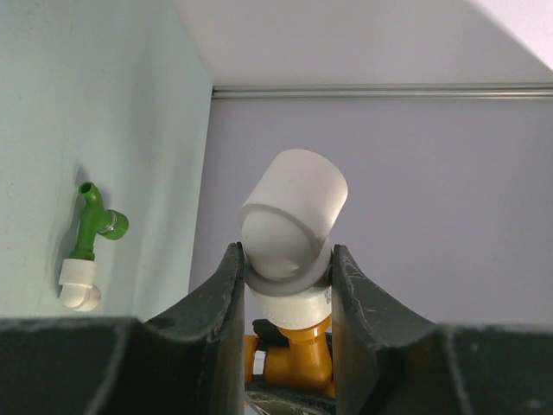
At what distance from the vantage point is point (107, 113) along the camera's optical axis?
539mm

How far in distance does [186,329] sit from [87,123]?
1.641 feet

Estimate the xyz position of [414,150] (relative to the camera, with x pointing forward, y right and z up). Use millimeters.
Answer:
(942, 358, 147)

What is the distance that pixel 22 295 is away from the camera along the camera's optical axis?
1.312 feet

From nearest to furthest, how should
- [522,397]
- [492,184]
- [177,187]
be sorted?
1. [522,397]
2. [177,187]
3. [492,184]

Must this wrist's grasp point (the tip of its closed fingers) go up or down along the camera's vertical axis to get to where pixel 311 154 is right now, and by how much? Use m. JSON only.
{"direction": "up", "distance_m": 0.038}

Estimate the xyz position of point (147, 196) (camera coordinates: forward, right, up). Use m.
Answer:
(0.653, -0.221, 0.019)

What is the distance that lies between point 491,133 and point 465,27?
297 mm

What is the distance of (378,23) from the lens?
775 mm

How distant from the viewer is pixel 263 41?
840 millimetres

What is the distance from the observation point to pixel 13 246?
0.389 meters

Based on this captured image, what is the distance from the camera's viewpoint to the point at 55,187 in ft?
1.454

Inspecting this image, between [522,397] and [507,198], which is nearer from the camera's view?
[522,397]

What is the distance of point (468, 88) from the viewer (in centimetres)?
95.3

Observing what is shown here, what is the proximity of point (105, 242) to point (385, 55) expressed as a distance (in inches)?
28.67

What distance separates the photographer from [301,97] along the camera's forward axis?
101.1 cm

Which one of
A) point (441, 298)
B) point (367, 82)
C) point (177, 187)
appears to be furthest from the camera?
point (367, 82)

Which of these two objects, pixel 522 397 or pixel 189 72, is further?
pixel 189 72

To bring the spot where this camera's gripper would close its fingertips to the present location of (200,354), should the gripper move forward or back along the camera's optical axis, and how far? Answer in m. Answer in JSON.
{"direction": "back", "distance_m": 0.084}

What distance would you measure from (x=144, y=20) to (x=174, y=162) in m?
0.258

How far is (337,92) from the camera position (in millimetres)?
992

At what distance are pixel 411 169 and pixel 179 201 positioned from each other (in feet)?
1.879

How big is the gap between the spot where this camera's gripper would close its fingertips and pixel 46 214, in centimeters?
38.6

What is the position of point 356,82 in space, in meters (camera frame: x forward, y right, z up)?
(0.980, 0.214, 0.333)

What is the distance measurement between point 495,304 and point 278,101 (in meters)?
0.747

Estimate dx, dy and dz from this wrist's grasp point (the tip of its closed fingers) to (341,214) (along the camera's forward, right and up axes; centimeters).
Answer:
(77.0, 15.7, 0.0)

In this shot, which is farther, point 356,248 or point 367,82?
point 367,82
